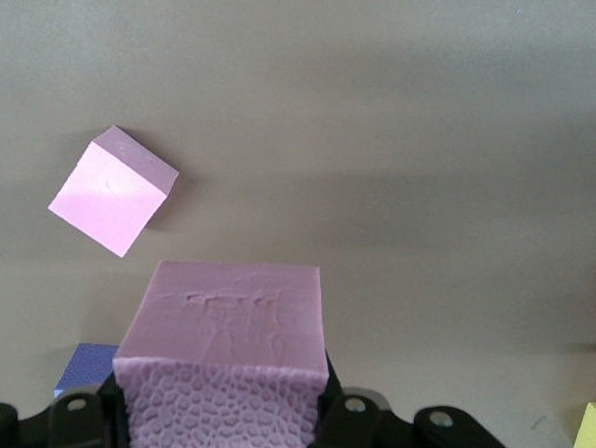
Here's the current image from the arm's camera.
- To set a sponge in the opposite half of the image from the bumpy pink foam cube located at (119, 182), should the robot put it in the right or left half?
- Right
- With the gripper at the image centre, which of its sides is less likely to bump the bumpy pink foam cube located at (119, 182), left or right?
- Right
